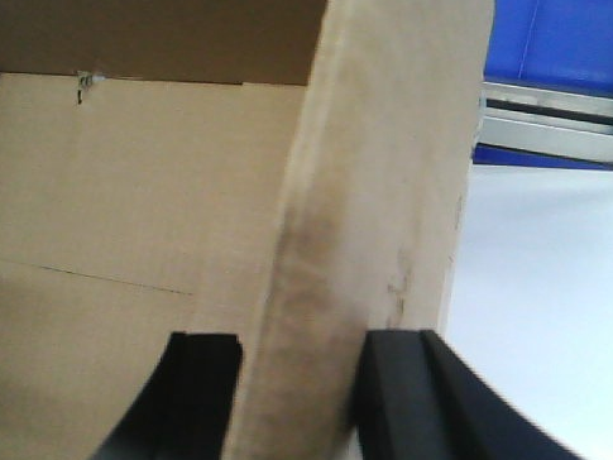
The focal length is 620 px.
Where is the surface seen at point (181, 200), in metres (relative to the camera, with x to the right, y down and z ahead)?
(-0.074, -0.018, 0.371)

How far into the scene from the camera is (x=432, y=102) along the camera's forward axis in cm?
15.2

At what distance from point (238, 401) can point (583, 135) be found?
809mm

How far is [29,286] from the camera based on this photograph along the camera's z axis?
0.394 metres

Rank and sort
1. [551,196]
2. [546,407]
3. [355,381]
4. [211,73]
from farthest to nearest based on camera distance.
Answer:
[551,196]
[546,407]
[211,73]
[355,381]

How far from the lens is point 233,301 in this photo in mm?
355

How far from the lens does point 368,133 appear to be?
0.327ft

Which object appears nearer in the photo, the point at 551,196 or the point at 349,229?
the point at 349,229

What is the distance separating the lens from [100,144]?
0.398m

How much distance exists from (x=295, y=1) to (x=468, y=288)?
437 millimetres

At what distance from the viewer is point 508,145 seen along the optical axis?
0.834 meters

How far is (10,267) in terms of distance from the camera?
401 millimetres

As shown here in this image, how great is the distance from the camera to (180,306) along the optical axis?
35.8 cm

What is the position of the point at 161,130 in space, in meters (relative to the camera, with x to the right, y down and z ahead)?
(-0.089, -0.061, 0.383)

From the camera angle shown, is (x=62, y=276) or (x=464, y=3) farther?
(x=62, y=276)

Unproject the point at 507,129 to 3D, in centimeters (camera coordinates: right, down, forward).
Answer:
(26.3, -13.2, 82.6)

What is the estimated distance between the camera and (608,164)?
79.9 centimetres

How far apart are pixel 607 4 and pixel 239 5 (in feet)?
2.093

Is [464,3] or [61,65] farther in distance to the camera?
[61,65]

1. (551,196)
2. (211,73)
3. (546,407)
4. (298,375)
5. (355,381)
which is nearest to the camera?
(298,375)

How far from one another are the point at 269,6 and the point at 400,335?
205 mm

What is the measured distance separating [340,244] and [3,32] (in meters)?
0.339

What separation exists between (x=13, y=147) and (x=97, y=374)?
0.166m
